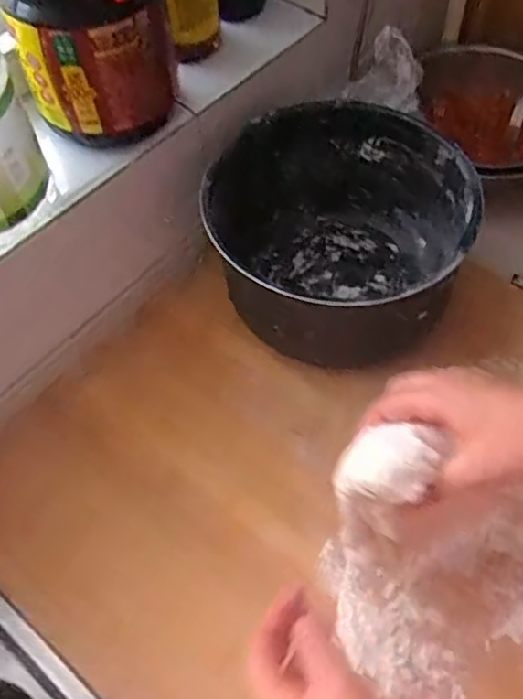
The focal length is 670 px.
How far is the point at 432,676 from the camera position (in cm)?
49.5

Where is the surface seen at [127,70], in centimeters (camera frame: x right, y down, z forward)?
(-10.4, -21.8, 52.0)

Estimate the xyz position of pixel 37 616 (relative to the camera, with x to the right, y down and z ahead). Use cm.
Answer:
(-16.5, 19.8, 54.3)

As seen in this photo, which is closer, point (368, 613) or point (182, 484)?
point (368, 613)

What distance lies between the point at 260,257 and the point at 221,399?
6.75 inches

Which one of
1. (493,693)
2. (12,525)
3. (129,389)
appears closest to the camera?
(493,693)

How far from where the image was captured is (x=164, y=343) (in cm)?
66.2

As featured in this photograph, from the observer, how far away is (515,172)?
681 millimetres

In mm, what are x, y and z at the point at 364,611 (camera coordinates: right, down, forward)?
(79, 196, 519)

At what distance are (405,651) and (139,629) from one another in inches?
7.81

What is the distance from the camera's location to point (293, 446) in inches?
23.43

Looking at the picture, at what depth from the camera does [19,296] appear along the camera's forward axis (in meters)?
0.791

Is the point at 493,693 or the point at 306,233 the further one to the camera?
the point at 306,233

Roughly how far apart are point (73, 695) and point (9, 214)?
351 mm

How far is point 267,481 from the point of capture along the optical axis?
58.3 centimetres

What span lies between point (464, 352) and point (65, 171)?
408 mm

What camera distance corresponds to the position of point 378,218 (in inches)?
28.04

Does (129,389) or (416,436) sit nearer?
(416,436)

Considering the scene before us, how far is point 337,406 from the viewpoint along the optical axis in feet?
1.974

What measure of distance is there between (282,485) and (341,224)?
0.296 meters

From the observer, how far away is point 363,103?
0.620m

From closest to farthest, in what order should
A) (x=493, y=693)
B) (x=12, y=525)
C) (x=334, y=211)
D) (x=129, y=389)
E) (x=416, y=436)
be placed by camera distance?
1. (x=416, y=436)
2. (x=493, y=693)
3. (x=12, y=525)
4. (x=129, y=389)
5. (x=334, y=211)

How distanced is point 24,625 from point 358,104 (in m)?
0.524
